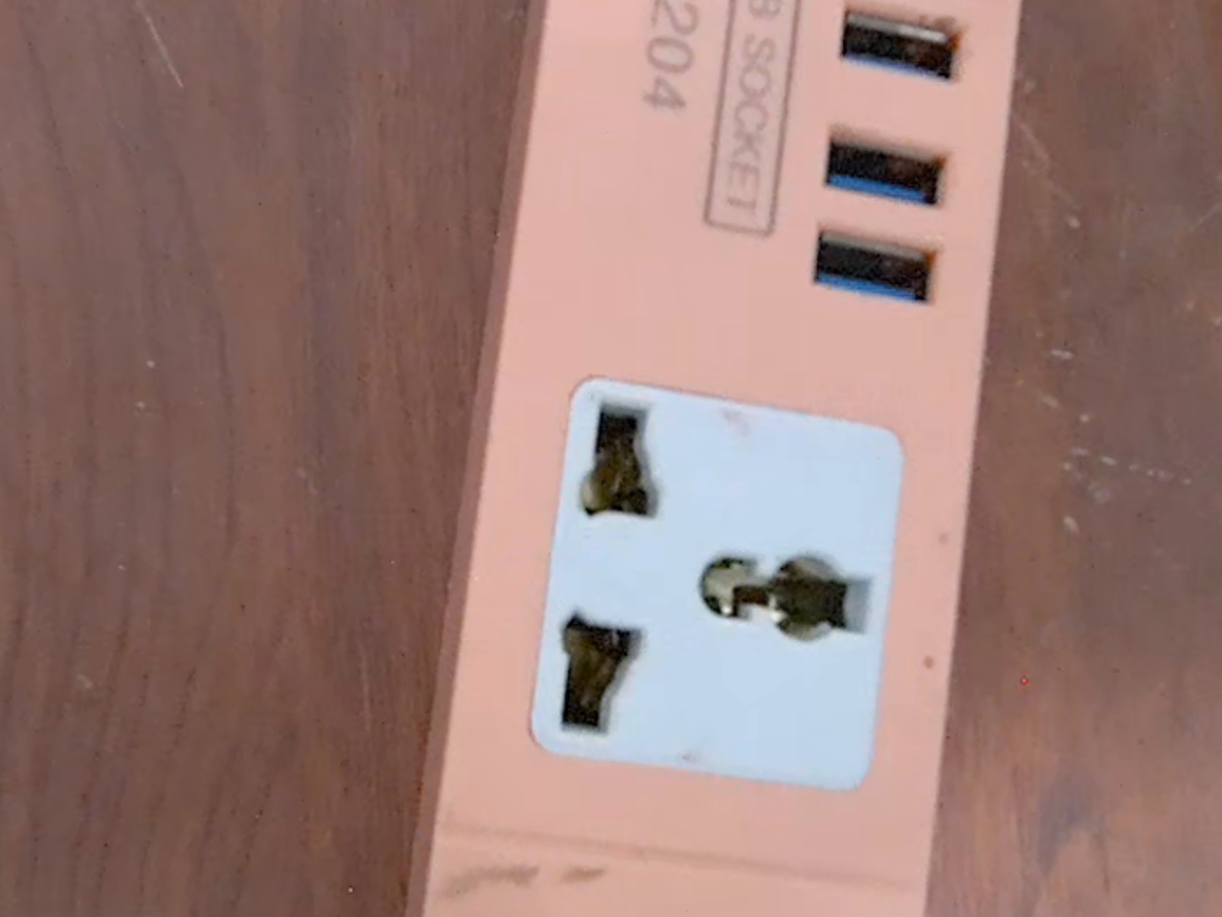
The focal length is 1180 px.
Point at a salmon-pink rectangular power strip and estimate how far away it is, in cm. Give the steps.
Position in the image: (735, 348)
Edge pixels: (464, 536), (955, 596)
Apparent span = √((955 − 464)² + (596 − 536)²) = 495 px
True span ≈ 4.7 cm
Depth = focal length × true span ÷ apparent span = 1180 × 4.7 ÷ 495 = 11.2 cm
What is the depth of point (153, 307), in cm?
14.4
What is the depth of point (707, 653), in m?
0.11
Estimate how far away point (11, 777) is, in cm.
13.7
